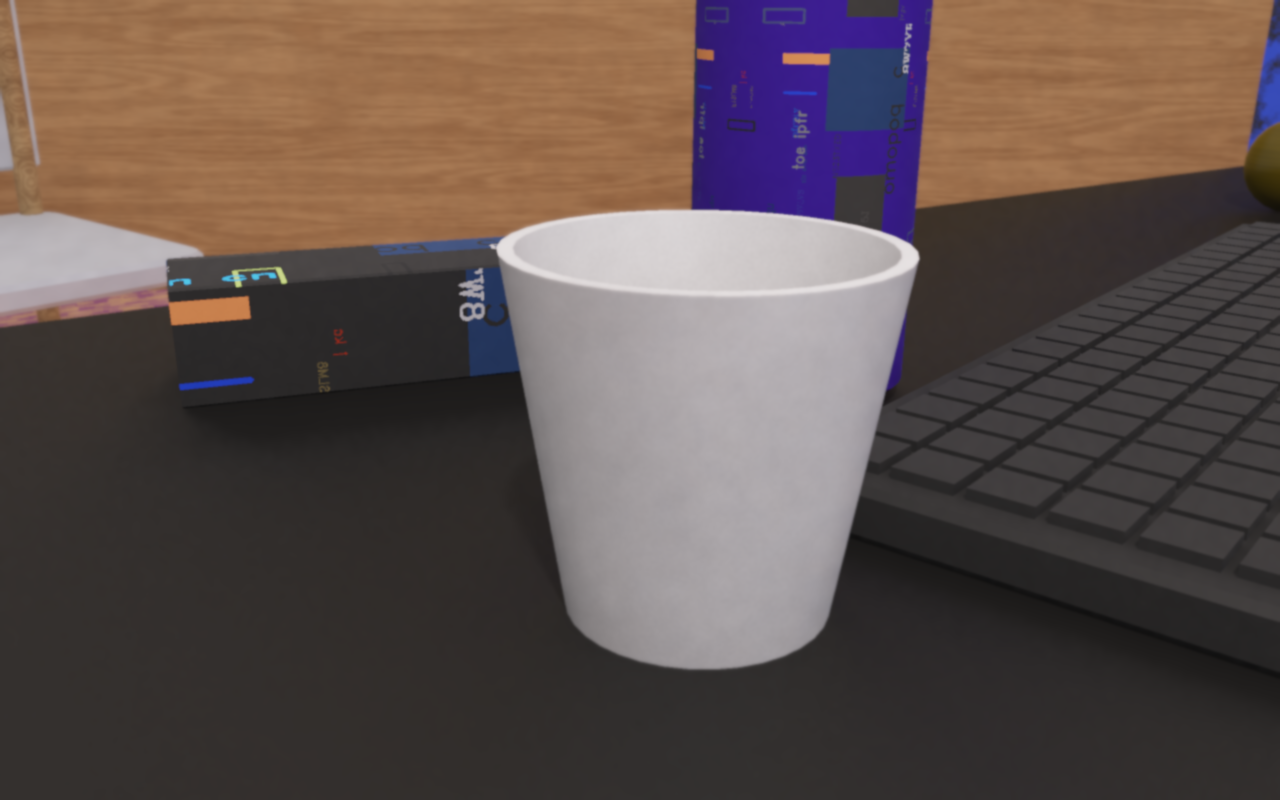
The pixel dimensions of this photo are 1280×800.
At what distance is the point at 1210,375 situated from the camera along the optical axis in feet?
1.145

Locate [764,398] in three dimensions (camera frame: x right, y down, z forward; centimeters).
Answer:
(2.1, 0.0, 19.4)

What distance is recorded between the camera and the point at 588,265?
9.83 inches

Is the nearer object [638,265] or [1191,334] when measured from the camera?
[638,265]

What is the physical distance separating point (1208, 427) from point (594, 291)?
19.1cm

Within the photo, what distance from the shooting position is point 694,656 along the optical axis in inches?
8.62

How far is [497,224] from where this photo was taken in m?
3.087

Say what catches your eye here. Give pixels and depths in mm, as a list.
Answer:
- cup [703, 417]: 195 mm

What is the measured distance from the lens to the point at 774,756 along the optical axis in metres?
0.195

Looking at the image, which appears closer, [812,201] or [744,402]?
[744,402]

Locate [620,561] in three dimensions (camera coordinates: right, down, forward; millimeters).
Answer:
(-4, 30, 214)

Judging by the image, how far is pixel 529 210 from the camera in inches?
121.37

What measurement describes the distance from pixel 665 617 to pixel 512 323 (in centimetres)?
6.2

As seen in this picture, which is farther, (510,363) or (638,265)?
(510,363)

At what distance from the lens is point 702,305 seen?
0.185 meters

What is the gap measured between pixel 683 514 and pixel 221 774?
0.088 m

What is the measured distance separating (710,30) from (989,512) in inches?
6.39

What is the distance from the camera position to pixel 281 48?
2.897 metres
